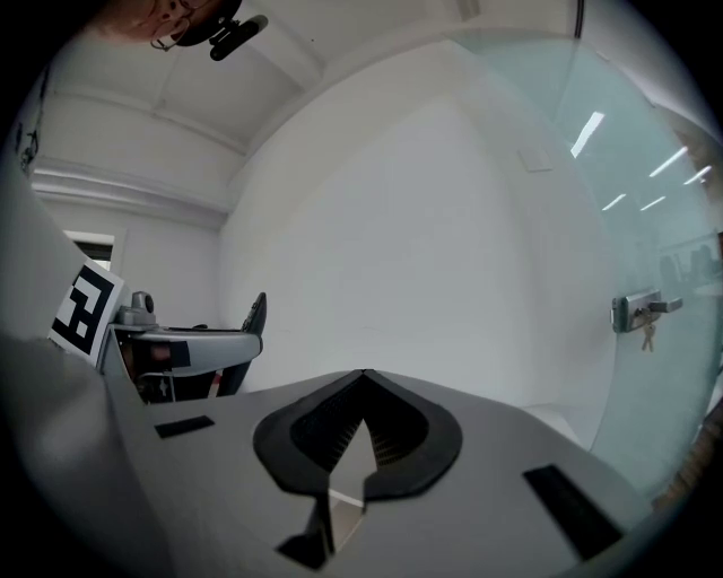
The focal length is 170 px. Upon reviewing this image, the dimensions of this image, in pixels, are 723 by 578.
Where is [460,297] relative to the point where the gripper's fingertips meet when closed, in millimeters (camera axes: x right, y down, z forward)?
(259, -29, 305)

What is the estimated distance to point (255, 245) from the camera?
36.98 inches

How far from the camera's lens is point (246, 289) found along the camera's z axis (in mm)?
977

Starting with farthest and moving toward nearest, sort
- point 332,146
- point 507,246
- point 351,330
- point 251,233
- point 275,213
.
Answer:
point 251,233, point 275,213, point 332,146, point 351,330, point 507,246

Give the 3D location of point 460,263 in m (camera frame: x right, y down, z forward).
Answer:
(0.254, -0.065, 0.413)

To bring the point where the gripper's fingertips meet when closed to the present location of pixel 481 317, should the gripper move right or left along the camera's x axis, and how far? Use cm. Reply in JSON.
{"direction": "right", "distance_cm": 30.7}

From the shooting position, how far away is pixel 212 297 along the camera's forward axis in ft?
4.437

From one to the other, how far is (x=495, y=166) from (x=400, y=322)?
541mm

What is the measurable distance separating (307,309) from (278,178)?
0.828 m

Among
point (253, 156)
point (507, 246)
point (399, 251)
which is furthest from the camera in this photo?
point (253, 156)

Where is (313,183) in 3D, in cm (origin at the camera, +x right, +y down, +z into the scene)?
(-23.4, -48.7, 70.4)

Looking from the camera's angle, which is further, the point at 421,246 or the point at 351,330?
the point at 351,330

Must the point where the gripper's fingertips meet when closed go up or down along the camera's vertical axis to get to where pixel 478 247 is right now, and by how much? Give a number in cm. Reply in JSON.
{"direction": "up", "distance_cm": 15.8}

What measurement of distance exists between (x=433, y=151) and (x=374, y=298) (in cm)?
52.0

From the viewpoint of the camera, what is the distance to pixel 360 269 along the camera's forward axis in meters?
0.563

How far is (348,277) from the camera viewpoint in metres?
0.586

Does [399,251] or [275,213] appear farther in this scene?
[275,213]

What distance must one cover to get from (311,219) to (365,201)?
10.56 inches

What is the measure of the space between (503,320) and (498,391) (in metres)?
0.194

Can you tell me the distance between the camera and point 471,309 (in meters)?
0.395

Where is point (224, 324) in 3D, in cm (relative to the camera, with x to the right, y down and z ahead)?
(-121.0, 31.6, 122.2)

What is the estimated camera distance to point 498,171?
0.351 metres

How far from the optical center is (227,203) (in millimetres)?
1278

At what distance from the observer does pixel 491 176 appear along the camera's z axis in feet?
1.189

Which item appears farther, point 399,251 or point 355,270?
point 355,270

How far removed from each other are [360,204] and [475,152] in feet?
1.347

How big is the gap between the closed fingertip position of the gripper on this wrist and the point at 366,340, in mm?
453
